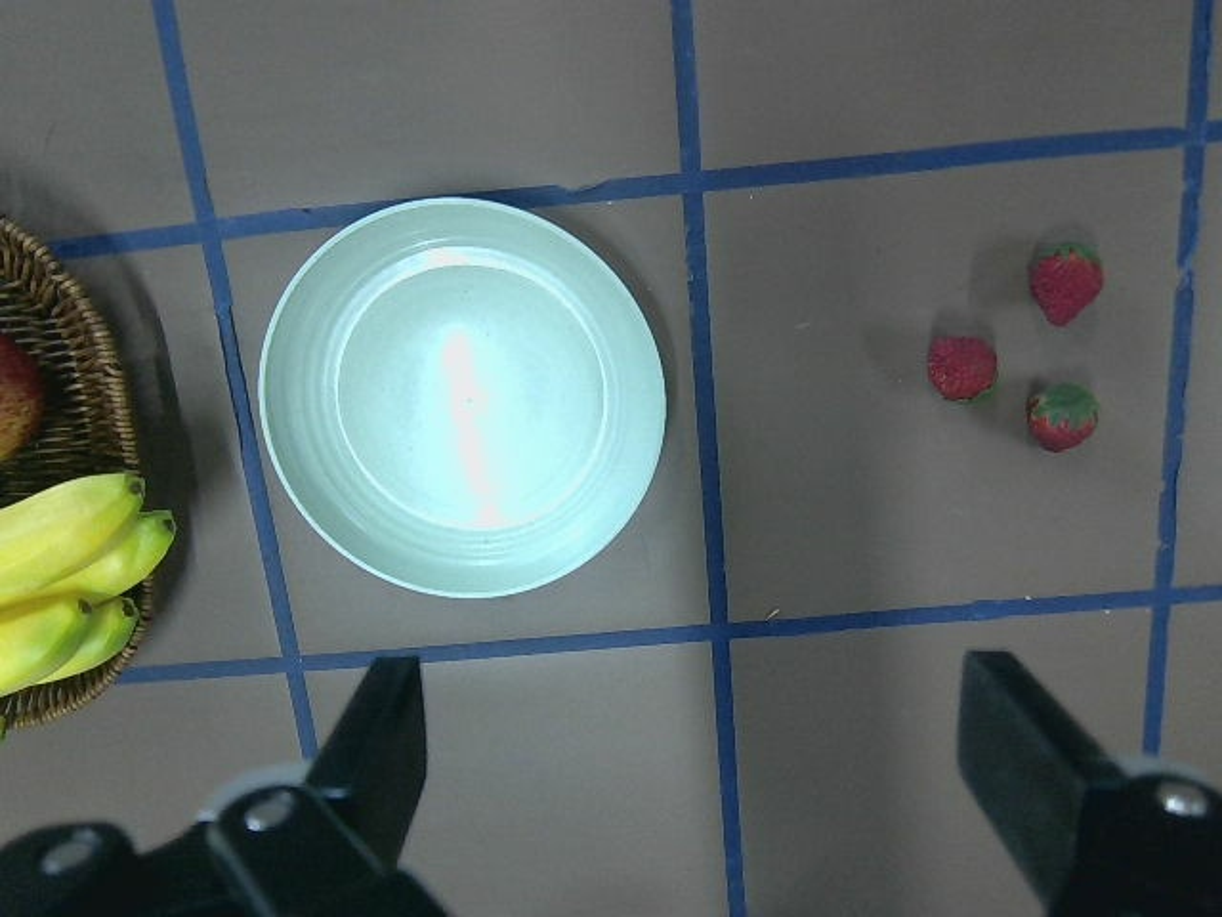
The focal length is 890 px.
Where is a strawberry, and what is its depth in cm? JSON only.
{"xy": [1066, 272], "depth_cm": 41.1}
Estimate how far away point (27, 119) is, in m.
0.425
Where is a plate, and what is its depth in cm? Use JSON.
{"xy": [464, 392], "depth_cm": 44.8}
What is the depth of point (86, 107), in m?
0.424
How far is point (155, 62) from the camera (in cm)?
41.8
